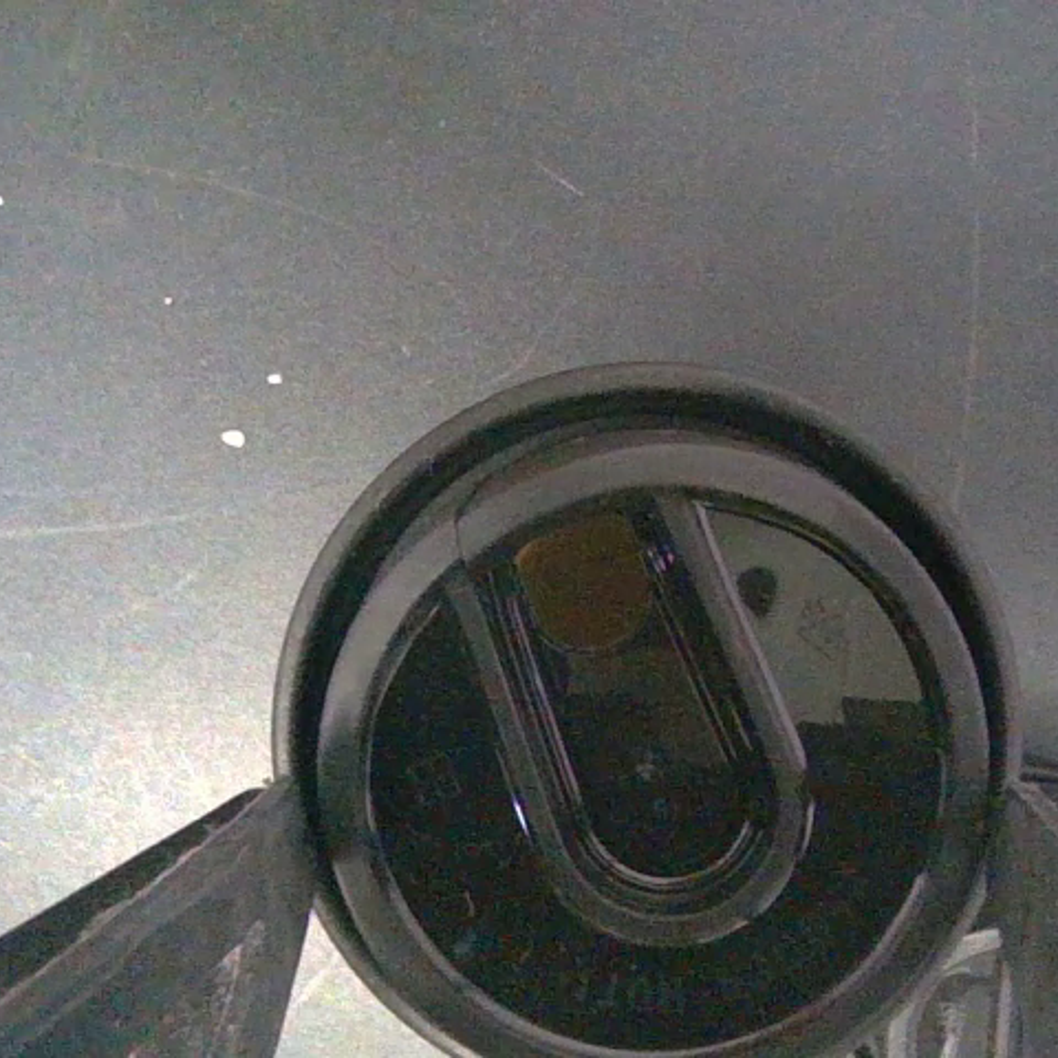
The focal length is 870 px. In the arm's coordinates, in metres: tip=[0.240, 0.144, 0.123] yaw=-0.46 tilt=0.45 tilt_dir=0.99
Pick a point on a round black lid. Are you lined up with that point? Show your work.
Round black lid: at (646, 730)
Going straight down, the gripper lands at: (651, 832)
Gap right in the image ~ 0.000 m
Gap up in the image ~ 0.012 m
Image right, in the arm's axes = (cos(yaw), sin(yaw)) = (cos(-0.46), sin(-0.46)) = (0.896, -0.444)
Image up, in the arm's axes = (-sin(yaw), cos(yaw)) = (0.444, 0.896)
Move = gap right * image right + gap up * image up = 0.000 * (0.896, -0.444) + 0.012 * (0.444, 0.896) = (0.005, 0.011) m
Target = tip + move = (0.240, 0.144) + (0.005, 0.011) = (0.245, 0.155) m
Distance to move = sqrt(0.005**2 + 0.011**2) = 0.012 m
Lined up (within 0.02 m)? 0.012 < 0.02, so yes
